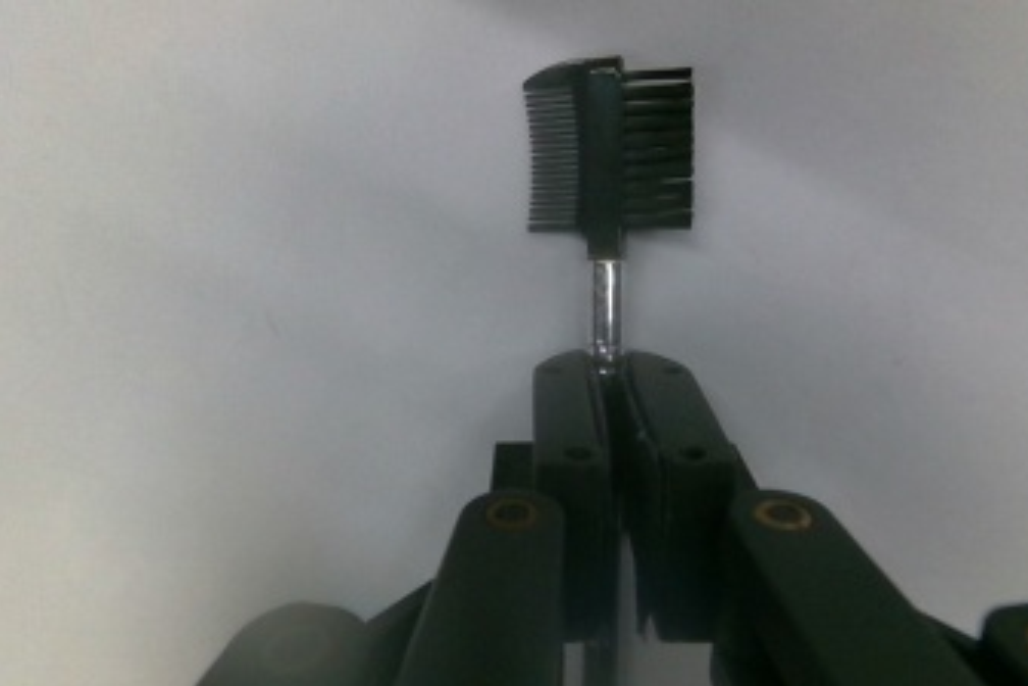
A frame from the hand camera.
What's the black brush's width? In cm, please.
about 2.4 centimetres
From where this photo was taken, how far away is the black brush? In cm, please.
about 8.7 centimetres
